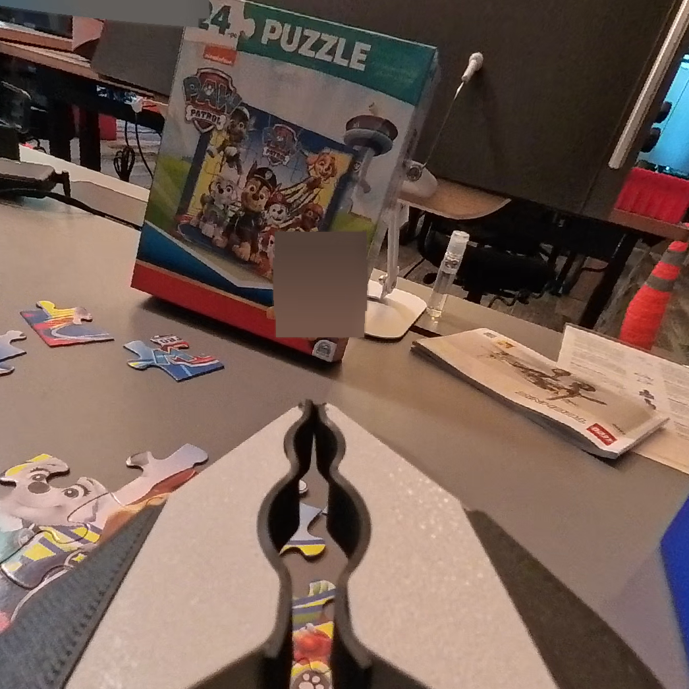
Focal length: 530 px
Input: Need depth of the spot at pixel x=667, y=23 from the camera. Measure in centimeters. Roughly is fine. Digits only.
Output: 42
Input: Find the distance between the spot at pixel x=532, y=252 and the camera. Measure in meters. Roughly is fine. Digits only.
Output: 2.32
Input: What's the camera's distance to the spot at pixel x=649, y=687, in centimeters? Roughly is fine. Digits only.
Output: 6
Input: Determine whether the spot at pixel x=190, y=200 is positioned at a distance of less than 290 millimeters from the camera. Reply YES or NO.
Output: NO.
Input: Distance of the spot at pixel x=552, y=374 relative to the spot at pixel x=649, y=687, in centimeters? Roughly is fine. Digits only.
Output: 47
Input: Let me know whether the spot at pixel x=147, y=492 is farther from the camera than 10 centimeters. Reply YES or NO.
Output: YES.
